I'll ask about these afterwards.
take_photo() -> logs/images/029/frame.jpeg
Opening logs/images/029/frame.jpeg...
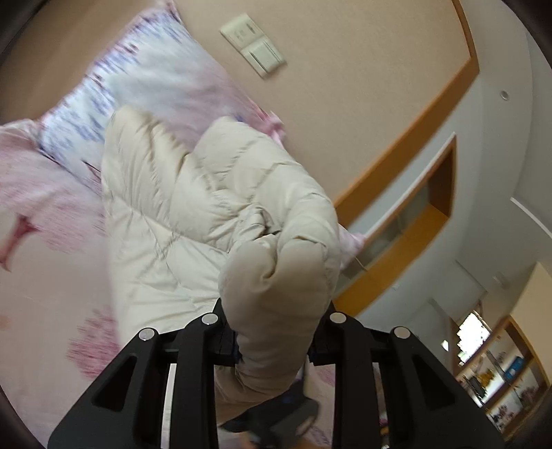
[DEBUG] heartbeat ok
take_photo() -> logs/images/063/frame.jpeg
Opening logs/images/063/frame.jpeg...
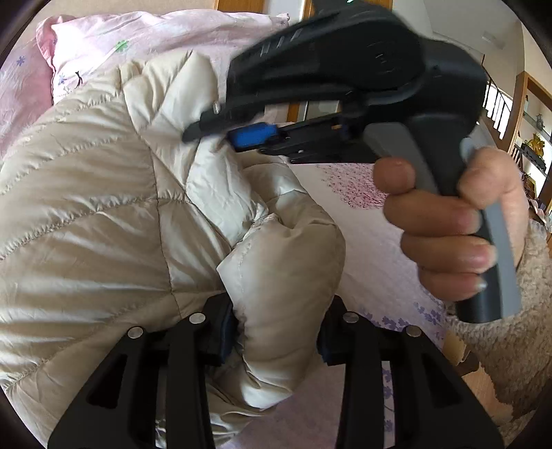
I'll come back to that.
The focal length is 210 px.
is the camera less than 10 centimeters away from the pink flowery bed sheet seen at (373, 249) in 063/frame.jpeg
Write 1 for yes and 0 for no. 0
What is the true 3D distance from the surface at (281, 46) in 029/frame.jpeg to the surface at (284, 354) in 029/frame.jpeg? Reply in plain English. The surface at (281, 46) in 029/frame.jpeg and the surface at (284, 354) in 029/frame.jpeg are 64.6 centimeters apart.
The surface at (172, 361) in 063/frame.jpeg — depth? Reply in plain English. From where the picture was taken, the surface at (172, 361) in 063/frame.jpeg is about 5.4 centimeters away.
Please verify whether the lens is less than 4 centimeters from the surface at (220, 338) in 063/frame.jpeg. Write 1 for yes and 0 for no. 0
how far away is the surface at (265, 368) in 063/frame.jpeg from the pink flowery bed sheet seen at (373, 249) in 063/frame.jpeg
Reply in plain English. The vector from the pink flowery bed sheet seen at (373, 249) in 063/frame.jpeg to the surface at (265, 368) in 063/frame.jpeg has a length of 20.6 centimeters.
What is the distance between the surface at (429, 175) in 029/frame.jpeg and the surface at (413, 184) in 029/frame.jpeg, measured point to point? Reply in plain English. The 3D distance between the surface at (429, 175) in 029/frame.jpeg and the surface at (413, 184) in 029/frame.jpeg comes to 16.1 centimeters.
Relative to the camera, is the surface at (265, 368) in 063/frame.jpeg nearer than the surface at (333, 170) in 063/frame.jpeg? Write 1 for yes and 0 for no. 1
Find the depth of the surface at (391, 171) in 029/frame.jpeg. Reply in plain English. From the lens, the surface at (391, 171) in 029/frame.jpeg is about 86.9 centimeters away.
